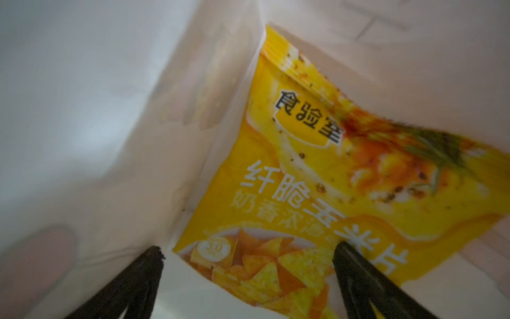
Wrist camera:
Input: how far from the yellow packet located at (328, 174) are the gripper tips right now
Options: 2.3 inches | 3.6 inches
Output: 2.3 inches
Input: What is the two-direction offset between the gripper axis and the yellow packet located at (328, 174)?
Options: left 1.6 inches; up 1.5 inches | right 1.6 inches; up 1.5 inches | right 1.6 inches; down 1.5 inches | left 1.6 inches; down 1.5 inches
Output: right 1.6 inches; up 1.5 inches
